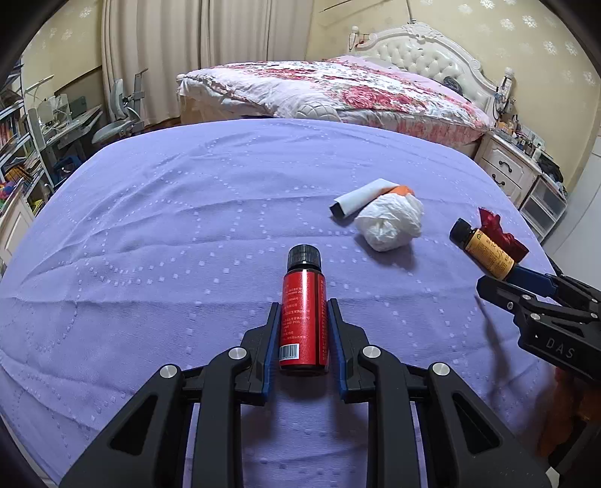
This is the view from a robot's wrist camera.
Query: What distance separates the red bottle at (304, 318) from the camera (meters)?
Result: The distance between the lens and the red bottle at (304, 318) is 0.103 m.
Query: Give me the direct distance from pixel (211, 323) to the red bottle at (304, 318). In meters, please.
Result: The segment joining pixel (211, 323) and the red bottle at (304, 318) has a length of 0.056 m.
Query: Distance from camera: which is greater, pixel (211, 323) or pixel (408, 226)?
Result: Between pixel (211, 323) and pixel (408, 226), the more distant from the lens is pixel (408, 226).
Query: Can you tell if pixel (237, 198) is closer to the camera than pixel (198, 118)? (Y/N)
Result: Y.
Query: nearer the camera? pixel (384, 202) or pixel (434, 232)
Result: Between pixel (384, 202) and pixel (434, 232), the one closer to the camera is pixel (384, 202).
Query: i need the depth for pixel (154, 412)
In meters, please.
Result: The depth of pixel (154, 412) is 0.044 m.
